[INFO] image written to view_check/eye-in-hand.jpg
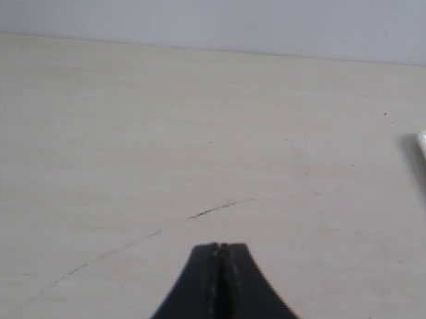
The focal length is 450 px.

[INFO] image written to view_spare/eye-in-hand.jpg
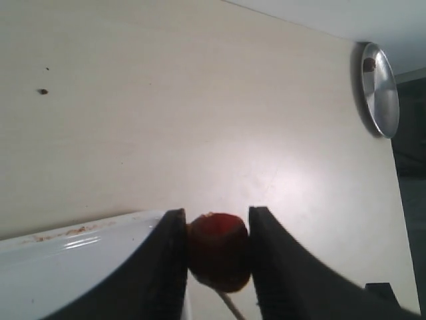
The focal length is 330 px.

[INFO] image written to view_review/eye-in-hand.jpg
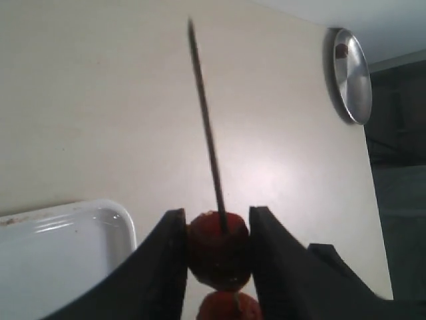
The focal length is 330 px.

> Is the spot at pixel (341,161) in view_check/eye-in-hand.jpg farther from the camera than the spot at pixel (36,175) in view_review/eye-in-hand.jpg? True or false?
True.
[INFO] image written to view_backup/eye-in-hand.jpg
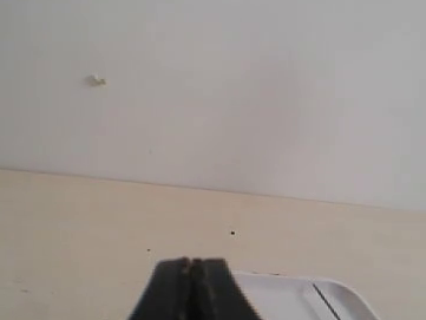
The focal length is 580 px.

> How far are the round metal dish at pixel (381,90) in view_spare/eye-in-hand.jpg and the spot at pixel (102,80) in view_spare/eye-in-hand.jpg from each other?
About 26.9 in.
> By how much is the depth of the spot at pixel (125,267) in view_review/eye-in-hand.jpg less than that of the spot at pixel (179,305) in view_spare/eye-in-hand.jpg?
0.8 in.
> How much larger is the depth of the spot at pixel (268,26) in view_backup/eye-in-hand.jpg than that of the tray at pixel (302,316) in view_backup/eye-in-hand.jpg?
About 6.2 in.
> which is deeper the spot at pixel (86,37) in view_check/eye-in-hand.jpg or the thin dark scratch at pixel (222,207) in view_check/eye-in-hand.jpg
The spot at pixel (86,37) in view_check/eye-in-hand.jpg.
